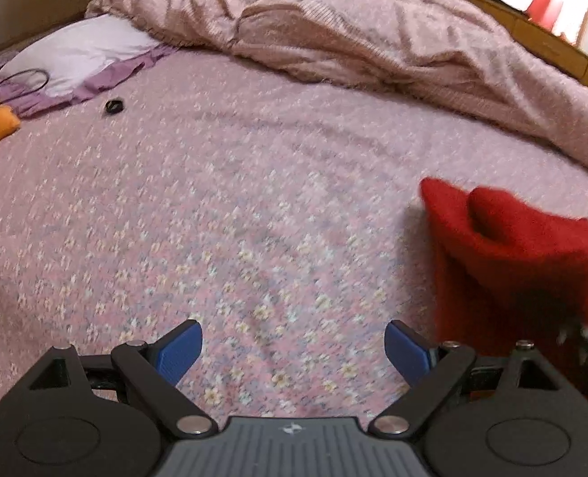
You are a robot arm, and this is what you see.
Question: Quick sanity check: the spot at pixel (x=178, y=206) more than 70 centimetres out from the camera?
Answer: No

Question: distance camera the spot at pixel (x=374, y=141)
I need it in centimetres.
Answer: The spot at pixel (x=374, y=141) sits about 41.4 centimetres away.

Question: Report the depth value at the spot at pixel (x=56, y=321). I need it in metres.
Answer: The camera is 0.197 metres from the spot at pixel (x=56, y=321).

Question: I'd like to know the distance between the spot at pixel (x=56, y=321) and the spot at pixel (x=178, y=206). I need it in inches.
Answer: I'd say 5.8 inches.

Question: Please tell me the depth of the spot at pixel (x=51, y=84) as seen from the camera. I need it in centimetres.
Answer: Its depth is about 43.7 centimetres.

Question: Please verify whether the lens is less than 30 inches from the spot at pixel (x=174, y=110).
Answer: Yes

